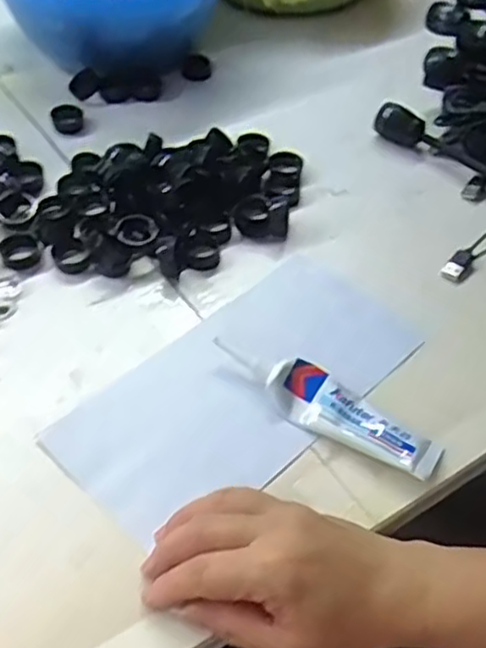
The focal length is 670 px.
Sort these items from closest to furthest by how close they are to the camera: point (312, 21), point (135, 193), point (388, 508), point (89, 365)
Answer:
1. point (388, 508)
2. point (89, 365)
3. point (135, 193)
4. point (312, 21)

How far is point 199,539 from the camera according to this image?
31.7 centimetres

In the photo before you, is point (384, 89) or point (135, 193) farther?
point (384, 89)

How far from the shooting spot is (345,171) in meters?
0.569

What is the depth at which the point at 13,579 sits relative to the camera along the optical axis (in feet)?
1.097

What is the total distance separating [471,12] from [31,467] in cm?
58.9

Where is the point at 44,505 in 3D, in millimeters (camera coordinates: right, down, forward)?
(-111, 101, 362)

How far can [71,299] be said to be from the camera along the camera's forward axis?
46.9 cm

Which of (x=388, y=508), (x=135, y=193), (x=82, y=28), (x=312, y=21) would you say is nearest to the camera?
(x=388, y=508)

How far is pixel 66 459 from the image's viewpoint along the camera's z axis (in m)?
0.385

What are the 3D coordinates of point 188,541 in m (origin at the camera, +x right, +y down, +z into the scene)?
(-0.027, 0.107, 0.319)

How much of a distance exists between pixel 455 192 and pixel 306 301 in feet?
0.616

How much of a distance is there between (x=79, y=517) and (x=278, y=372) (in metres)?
0.146

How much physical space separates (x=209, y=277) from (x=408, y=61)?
1.016 ft

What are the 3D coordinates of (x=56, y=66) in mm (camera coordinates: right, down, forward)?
(-177, -240, 658)

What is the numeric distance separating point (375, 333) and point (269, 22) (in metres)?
0.440

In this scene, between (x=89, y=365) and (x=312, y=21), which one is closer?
(x=89, y=365)

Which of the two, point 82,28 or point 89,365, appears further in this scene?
point 82,28

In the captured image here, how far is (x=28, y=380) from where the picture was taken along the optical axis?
419 mm

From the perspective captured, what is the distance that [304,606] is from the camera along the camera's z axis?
29.4cm

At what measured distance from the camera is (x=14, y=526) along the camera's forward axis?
1.161 ft

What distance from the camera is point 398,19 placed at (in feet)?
2.674

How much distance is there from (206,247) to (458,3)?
393mm
